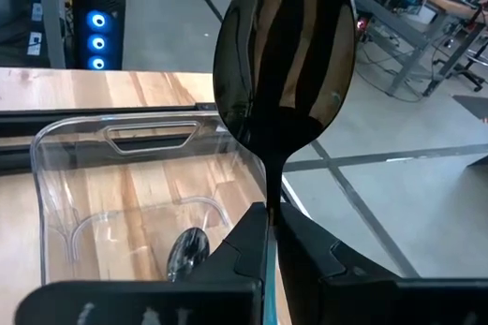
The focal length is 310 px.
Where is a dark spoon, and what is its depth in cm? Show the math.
Position in the image: (284, 80)
Edge pixels: (218, 112), (338, 112)
Span in the image = 338 - 218 = 120 px
True span ~ 3.8 cm
Distance from the camera = focal length * true span / span in the image = 310 * 3.8 / 120 = 9.8 cm
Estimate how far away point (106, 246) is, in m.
0.266
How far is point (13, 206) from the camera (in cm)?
26.6
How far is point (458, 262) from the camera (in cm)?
158.3
